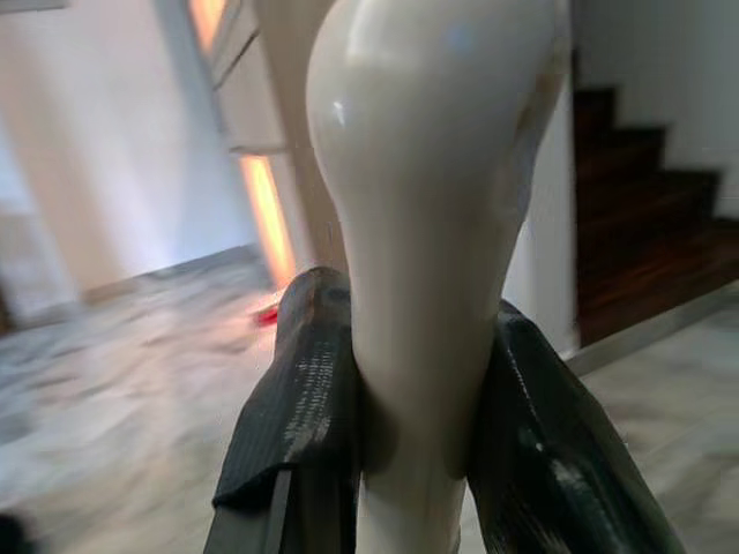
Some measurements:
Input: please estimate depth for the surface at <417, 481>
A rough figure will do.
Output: approximately 7 cm
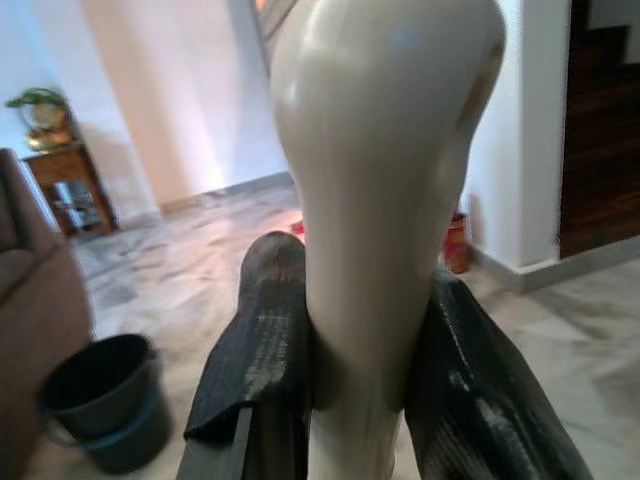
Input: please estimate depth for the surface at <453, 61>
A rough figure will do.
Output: approximately 6 cm
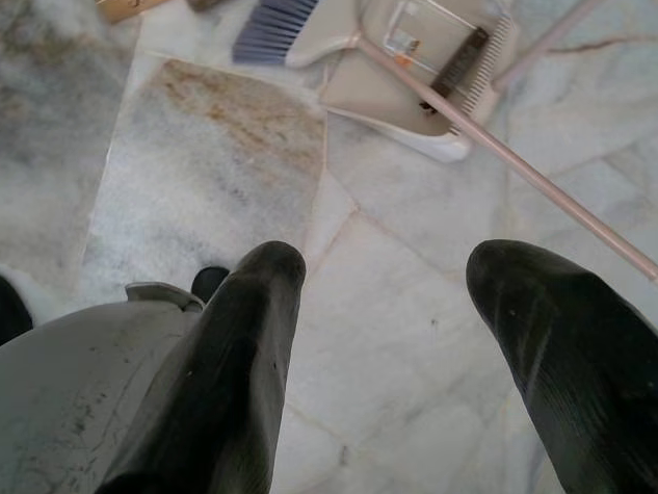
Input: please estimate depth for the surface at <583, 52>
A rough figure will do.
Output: approximately 79 cm
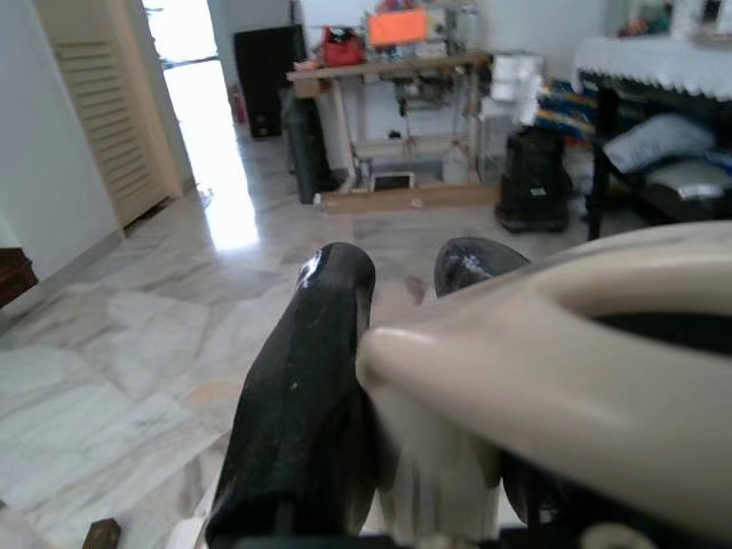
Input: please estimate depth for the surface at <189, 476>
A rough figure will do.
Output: approximately 109 cm
